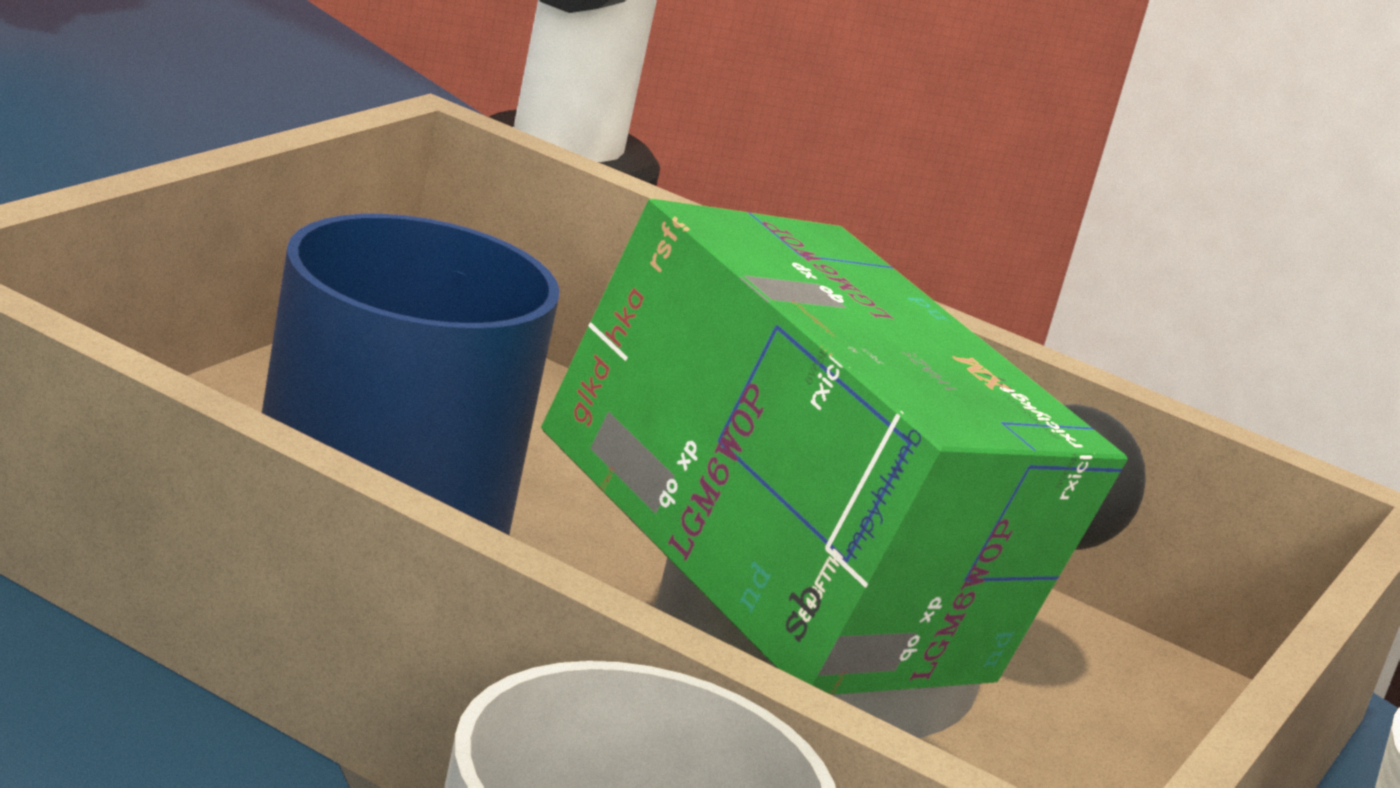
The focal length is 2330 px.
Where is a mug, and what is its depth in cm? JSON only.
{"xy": [411, 370], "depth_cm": 62.2}
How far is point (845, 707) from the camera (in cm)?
51.9
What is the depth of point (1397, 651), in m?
2.684
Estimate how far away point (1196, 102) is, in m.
2.733
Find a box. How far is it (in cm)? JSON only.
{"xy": [826, 450], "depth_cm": 54.8}
